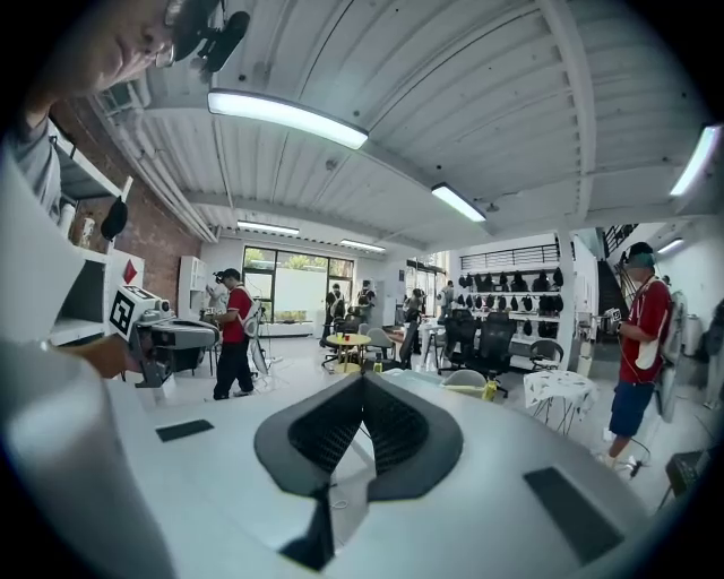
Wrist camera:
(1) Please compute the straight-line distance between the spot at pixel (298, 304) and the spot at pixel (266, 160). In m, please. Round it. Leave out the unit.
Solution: 4.0
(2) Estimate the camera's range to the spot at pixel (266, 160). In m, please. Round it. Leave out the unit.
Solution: 1.7
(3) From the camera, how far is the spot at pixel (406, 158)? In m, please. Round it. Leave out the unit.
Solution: 1.7
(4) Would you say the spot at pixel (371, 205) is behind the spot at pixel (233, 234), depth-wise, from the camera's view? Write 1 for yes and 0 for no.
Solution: 0
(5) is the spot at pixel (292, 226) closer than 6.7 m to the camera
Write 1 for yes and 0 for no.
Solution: 1
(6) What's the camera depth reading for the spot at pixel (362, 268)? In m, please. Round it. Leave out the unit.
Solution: 5.5
